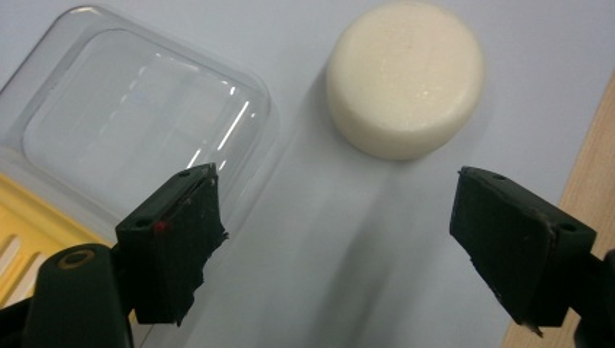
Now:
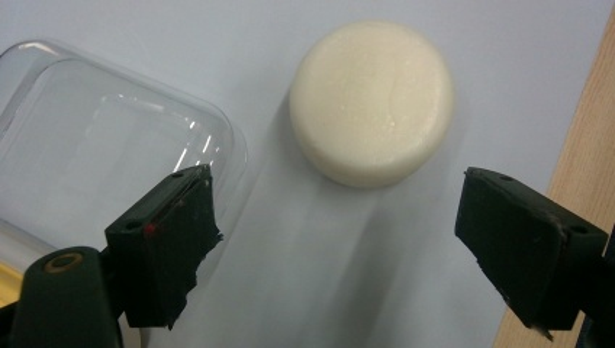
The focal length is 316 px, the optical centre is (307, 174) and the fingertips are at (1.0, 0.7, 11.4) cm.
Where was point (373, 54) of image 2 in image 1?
[411, 29]
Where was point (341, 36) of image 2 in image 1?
[382, 12]
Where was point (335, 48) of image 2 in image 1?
[376, 22]
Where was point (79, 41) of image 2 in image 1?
[129, 8]
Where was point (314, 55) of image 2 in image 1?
[355, 27]
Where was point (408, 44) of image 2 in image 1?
[444, 22]
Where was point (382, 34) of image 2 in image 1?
[420, 12]
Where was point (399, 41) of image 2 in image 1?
[436, 19]
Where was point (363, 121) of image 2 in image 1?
[398, 88]
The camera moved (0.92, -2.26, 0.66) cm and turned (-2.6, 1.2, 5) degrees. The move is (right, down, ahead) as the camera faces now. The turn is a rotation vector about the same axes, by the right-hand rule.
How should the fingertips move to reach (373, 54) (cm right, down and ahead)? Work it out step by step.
Match in image 1: (411, 29)
Lens distortion: small
Corrected for the turn = (411, 29) rotated by (2.6, -1.2, -5) degrees = (392, 4)
Disparity in y = 4 - 54 = -50 px
Pixels from centre = 4 - 174 = -170 px
Depth = (focal length * move down - pixels from centre * move ahead) / disparity = (316 * (-2.26) - (-170) * 0.66) / (-50) = (-714.16 - (-112.2)) / (-50) = -601.96 / (-50) = 12.0 cm
Right of the camera = (x - centre x) * depth / focal length = (373 - 307) * 12.0 / 316 = 2.5 cm
Down from the camera = (y - centre y) * depth / focal length = (54 - 174) * 12.0 / 316 = -4.6 cm
Offset = (right, down, depth) - fingertips = (2.5, -4.6, 12.0) - (1.0, 0.7, 11.4) = (1.5, -5.3, 0.6) cm
Would closing now pinch that exact spot? no
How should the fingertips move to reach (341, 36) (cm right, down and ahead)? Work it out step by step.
Match in image 1: (382, 12)
Lens distortion: small
Corrected for the turn = (382, 12) rotated by (2.6, -1.2, -5) degrees = (362, -12)
Disparity in y = -12 - 36 = -48 px
Pixels from centre = -12 - 174 = -186 px
Depth = (focal length * move down - pixels from centre * move ahead) / disparity = (316 * (-2.26) - (-186) * 0.66) / (-48) = (-714.16 - (-122.76)) / (-48) = -591.4 / (-48) = 12.3 cm
Right of the camera = (x - centre x) * depth / focal length = (341 - 307) * 12.3 / 316 = 1.3 cm
Down from the camera = (y - centre y) * depth / focal length = (36 - 174) * 12.3 / 316 = -5.4 cm
Offset = (right, down, depth) - fingertips = (1.3, -5.4, 12.3) - (1.0, 0.7, 11.4) = (0.3, -6.1, 0.9) cm
Would closing now pinch that exact spot? no
